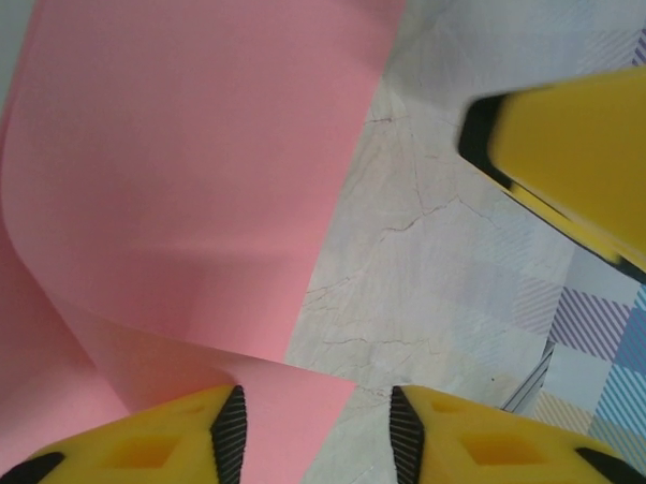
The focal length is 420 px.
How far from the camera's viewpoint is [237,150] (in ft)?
0.36

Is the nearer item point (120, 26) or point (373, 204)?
point (120, 26)

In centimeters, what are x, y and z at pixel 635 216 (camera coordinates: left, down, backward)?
(-5.0, -0.4, -6.7)

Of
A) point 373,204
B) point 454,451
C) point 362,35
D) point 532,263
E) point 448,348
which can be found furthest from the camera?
point 532,263

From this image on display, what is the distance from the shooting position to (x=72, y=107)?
0.08 m

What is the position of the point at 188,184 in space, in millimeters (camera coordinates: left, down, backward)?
(33, -14, -103)

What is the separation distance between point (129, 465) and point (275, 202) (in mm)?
79

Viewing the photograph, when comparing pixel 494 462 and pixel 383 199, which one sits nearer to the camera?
pixel 494 462

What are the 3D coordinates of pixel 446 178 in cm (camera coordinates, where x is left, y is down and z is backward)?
(-6.1, -3.1, -20.9)

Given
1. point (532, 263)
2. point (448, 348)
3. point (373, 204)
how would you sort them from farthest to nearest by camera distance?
point (532, 263) > point (448, 348) > point (373, 204)

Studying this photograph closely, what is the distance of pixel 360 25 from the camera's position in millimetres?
133

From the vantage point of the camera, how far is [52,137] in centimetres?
7.8

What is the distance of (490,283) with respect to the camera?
315mm

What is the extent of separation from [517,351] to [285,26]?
0.44 m

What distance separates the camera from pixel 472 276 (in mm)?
279

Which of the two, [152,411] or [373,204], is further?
[373,204]

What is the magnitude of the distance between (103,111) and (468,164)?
0.613 feet

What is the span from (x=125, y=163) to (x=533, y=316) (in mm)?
474

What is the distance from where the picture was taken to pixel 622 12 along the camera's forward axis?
0.39 meters

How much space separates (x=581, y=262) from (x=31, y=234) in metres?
0.67

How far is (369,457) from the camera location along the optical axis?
23.3 cm

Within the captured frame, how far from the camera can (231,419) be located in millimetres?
80

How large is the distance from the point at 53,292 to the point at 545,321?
1.844 ft
